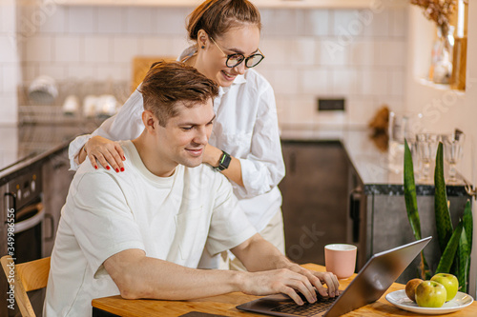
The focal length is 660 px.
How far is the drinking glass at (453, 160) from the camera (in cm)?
272.9
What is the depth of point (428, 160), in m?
2.84
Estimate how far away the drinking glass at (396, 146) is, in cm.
342.0
